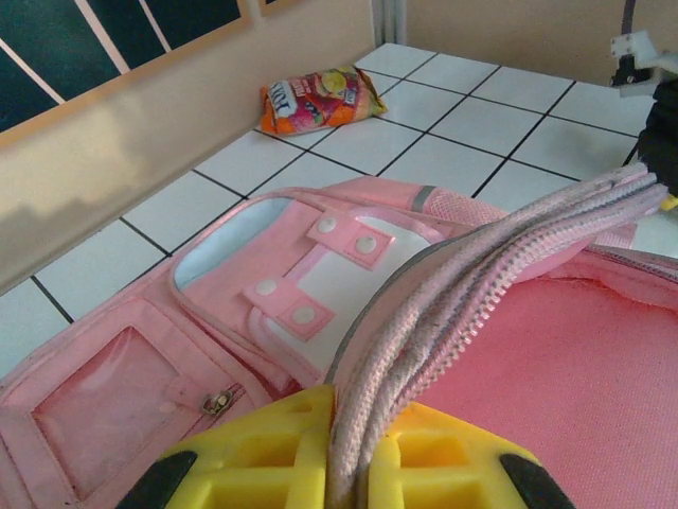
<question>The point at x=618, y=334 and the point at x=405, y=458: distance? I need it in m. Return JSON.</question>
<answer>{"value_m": 0.144}</answer>
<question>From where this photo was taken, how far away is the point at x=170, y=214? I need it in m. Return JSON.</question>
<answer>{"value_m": 0.448}</answer>
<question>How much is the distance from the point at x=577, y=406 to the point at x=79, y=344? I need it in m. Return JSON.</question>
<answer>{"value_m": 0.267}</answer>
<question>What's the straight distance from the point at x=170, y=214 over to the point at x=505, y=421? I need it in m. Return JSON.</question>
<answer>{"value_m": 0.391}</answer>
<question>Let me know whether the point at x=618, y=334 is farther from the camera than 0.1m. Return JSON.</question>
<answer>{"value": true}</answer>
